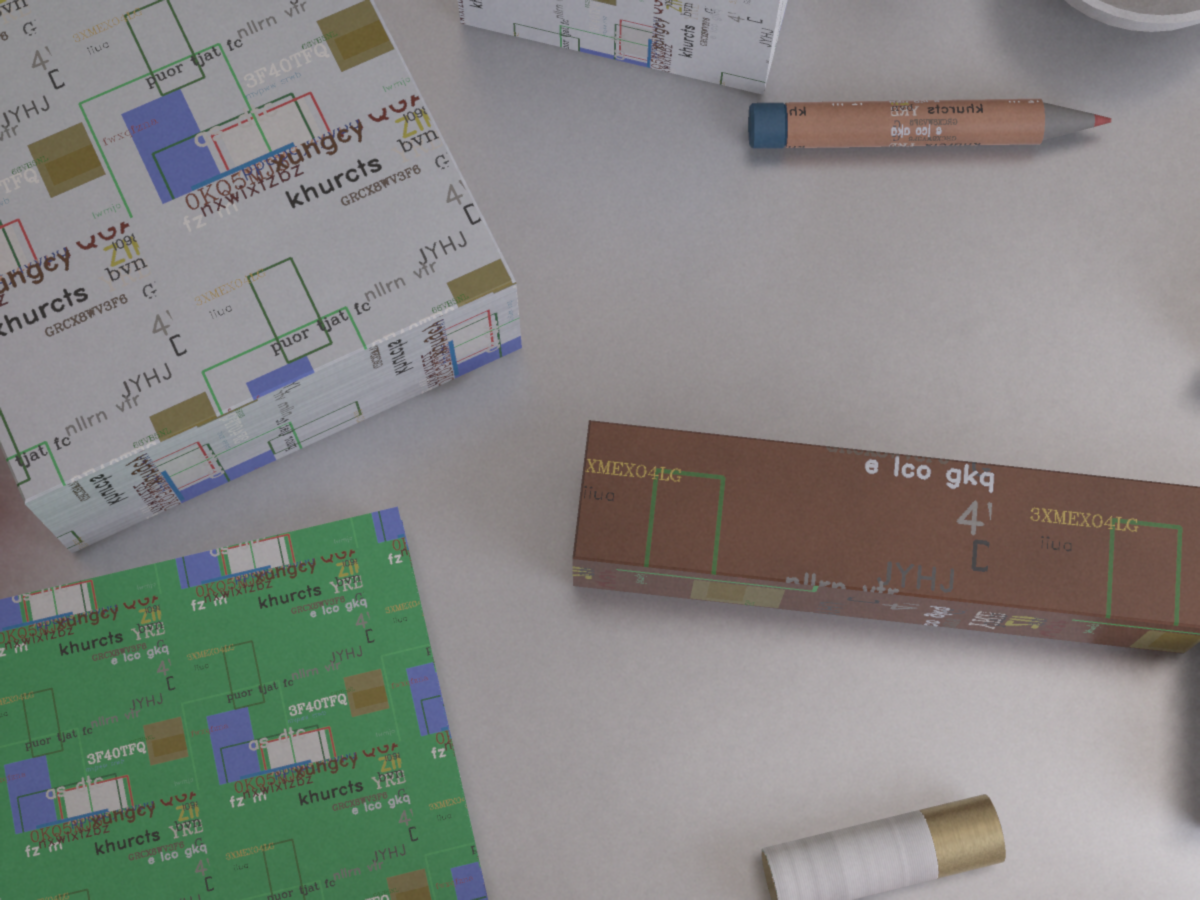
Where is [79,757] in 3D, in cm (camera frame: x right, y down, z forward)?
(-15.6, 9.2, 65.8)

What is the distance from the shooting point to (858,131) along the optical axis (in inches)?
28.44

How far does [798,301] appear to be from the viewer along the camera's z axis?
71.9cm

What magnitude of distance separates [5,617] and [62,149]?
14.3 cm

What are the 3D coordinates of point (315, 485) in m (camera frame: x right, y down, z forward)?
(-0.091, 0.011, 0.701)

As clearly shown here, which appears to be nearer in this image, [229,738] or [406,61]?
[229,738]

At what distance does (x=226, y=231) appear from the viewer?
25.92 inches

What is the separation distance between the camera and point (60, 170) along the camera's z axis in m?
0.66

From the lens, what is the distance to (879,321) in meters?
0.72

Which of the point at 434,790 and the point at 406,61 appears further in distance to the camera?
the point at 406,61

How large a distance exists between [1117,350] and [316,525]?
264 mm

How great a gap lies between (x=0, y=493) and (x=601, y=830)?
219 millimetres

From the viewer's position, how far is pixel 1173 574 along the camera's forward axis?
65.5 cm

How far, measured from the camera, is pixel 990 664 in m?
0.69

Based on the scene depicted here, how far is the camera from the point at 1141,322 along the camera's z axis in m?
0.72

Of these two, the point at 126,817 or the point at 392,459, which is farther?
the point at 392,459

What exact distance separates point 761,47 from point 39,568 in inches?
11.16

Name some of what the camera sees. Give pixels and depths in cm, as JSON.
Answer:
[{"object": "battery", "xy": [887, 853], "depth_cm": 64.8}, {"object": "box", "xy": [889, 537], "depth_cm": 65.8}]
